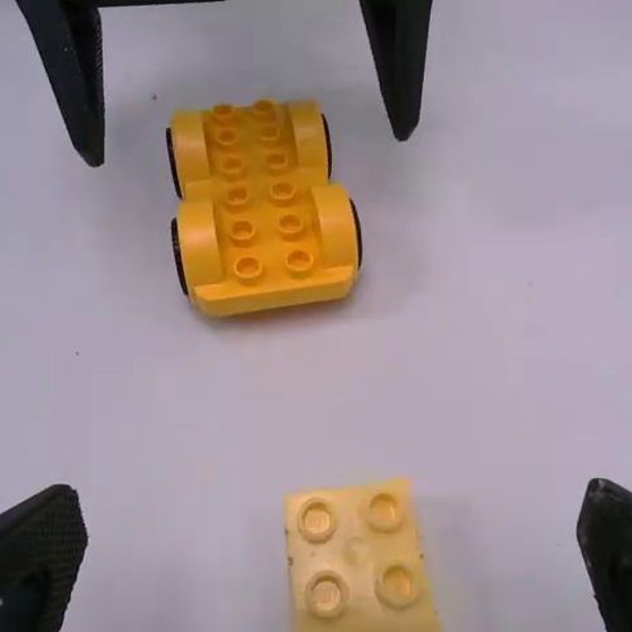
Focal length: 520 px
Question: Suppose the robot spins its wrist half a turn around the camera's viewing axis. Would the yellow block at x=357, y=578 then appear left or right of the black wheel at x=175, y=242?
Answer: left

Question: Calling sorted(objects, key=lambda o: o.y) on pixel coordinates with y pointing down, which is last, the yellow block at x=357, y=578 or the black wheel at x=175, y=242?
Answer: the yellow block

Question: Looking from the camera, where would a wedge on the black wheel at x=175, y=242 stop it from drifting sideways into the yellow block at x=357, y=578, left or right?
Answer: right

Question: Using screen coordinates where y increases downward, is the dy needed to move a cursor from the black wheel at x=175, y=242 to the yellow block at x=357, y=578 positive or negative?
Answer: positive

